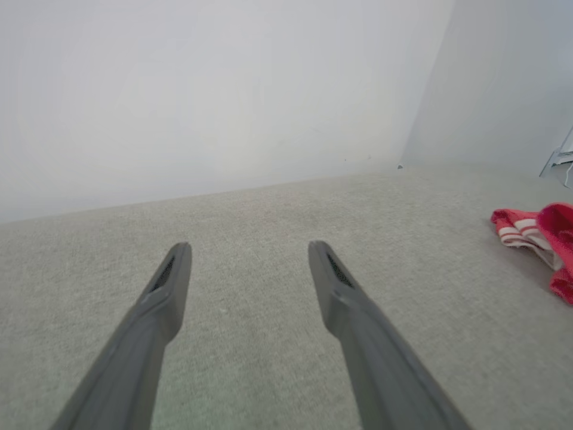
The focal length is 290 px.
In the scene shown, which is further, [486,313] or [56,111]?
[56,111]

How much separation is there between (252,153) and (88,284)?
38.0 cm

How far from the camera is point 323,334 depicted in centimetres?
18.0

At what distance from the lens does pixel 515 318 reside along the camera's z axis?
21.4 cm

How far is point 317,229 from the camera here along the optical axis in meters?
0.279

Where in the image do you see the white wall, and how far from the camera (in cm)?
[139,101], 38.4 cm

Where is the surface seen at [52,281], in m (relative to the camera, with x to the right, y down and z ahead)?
(-0.162, 0.047, 0.186)

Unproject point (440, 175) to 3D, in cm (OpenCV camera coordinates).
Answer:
(22.2, -5.9, 45.0)

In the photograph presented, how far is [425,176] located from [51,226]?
456 millimetres

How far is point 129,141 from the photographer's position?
0.406 meters

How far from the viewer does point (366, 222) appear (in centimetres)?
29.8

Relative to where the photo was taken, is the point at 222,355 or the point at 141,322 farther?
the point at 222,355

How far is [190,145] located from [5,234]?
0.921 feet

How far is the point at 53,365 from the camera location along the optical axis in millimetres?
140

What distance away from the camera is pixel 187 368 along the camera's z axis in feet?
0.495

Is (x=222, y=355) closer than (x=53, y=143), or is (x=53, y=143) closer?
(x=222, y=355)

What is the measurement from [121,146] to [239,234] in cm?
27.4

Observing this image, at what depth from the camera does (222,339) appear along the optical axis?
168mm
